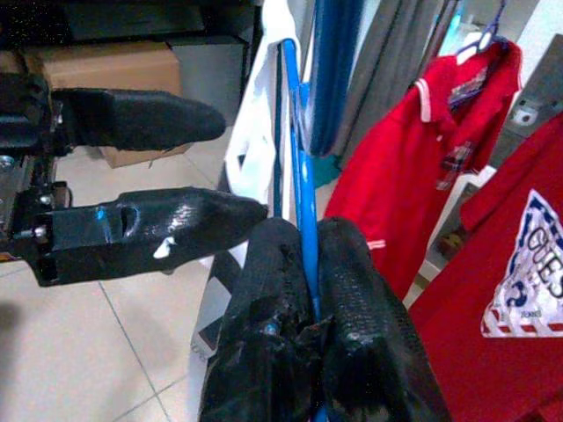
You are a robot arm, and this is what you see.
Query: What's the depth to the surface at column 456, row 109?
Result: Around 55.3 cm
Query: Does the surface at column 252, row 280 lie beyond 3 cm of the camera?
Result: Yes
Query: How far away from the viewer does the surface at column 411, row 163 sit?
Result: Around 55.0 cm
Query: Could you estimate how far the surface at column 471, row 284 is from the camera?
Result: Around 56.2 cm
Query: How much distance separates the camera from the surface at column 259, row 279?
Result: Around 6.8 cm
